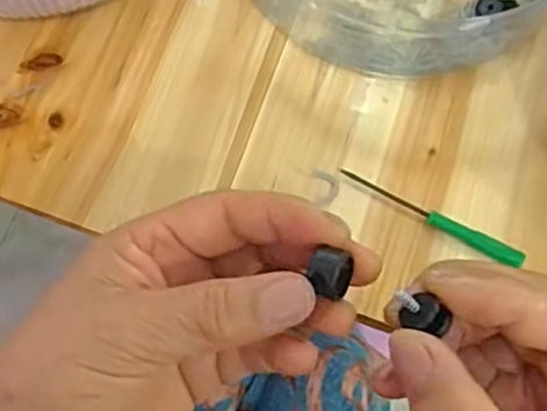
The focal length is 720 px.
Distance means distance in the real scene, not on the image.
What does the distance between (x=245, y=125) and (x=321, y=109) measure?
0.043 m

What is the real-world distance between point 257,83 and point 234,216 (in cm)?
18.3

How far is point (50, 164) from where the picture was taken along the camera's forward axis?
1.269 ft

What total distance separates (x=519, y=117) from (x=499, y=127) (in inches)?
0.50

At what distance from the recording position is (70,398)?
8.82 inches

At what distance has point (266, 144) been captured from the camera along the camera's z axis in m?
0.402

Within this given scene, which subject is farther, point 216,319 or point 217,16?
point 217,16

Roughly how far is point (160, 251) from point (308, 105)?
7.33 inches

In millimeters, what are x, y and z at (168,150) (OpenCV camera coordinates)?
(-58, -31, 395)

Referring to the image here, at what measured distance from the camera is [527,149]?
41.3 centimetres

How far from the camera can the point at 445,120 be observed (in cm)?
41.4

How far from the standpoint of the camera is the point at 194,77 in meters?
0.412

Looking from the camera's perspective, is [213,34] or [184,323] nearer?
[184,323]

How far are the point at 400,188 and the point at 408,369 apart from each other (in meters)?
0.191

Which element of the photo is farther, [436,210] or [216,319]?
[436,210]

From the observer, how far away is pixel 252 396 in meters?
0.639

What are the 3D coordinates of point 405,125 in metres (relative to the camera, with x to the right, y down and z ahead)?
(0.071, -0.044, 0.411)

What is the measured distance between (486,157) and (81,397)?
267mm

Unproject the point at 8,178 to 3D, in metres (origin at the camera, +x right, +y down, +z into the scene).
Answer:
(-0.146, -0.015, 0.381)

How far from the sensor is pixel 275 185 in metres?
0.393

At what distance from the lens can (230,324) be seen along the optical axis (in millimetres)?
225
